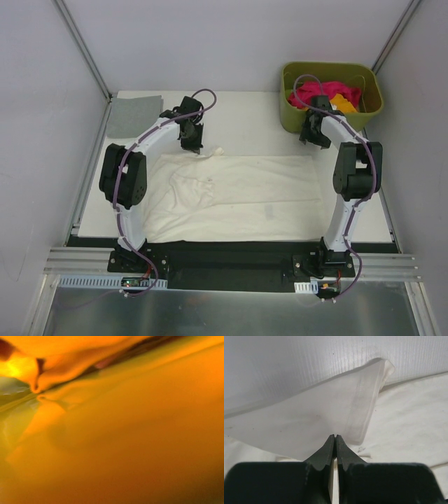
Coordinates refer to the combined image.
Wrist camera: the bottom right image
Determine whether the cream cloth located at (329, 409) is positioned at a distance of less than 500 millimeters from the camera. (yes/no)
Yes
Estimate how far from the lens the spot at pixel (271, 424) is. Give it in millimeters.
Approx. 204 millimeters
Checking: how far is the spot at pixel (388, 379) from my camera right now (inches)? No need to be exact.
Approx. 8 inches
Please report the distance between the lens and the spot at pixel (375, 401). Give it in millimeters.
Approx. 208 millimeters
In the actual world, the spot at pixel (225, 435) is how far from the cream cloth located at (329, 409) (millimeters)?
Approx. 160 millimeters
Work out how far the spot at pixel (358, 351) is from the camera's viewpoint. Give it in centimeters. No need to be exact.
Approx. 17 centimeters
